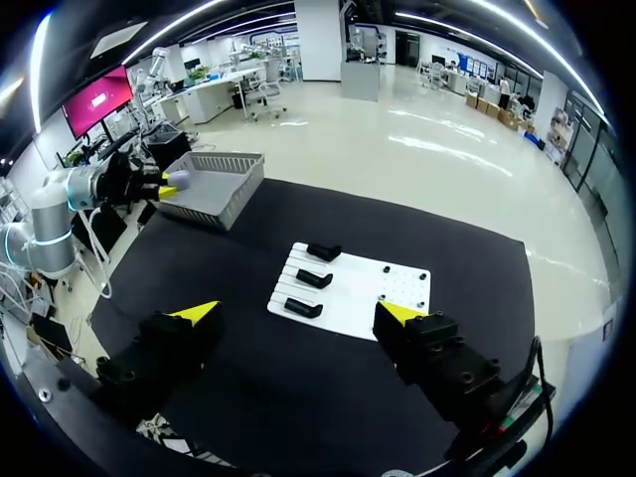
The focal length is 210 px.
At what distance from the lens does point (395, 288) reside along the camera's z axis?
1.197 feet

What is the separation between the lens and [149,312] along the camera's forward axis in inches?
14.09

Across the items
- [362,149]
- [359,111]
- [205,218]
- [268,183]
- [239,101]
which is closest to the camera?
[205,218]

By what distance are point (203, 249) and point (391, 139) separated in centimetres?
238.0

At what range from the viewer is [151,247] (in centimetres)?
47.3

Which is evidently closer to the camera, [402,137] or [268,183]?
[268,183]

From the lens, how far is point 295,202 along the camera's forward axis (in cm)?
53.2

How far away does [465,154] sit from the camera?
1931 mm

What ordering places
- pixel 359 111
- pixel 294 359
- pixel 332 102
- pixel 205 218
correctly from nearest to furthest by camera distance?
1. pixel 294 359
2. pixel 205 218
3. pixel 359 111
4. pixel 332 102

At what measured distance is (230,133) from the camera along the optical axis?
2640 mm

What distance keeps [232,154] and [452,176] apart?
2.035m

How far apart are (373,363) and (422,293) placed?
16.3cm

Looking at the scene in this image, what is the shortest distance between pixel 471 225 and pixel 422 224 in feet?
0.541

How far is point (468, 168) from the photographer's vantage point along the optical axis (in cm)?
175.4

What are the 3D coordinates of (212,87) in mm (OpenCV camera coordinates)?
(-1694, -2606, 2864)

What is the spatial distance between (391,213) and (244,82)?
3645 mm

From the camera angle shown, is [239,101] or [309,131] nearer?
[309,131]

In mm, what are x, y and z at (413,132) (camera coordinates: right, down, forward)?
(1405, -1296, 2262)

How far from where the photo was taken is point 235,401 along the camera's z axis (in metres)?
0.258

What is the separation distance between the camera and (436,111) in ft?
9.258

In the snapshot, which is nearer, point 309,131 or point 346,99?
point 309,131

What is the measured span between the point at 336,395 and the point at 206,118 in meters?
4.109

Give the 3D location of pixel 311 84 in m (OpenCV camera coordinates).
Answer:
(0.128, -3.405, 4.008)
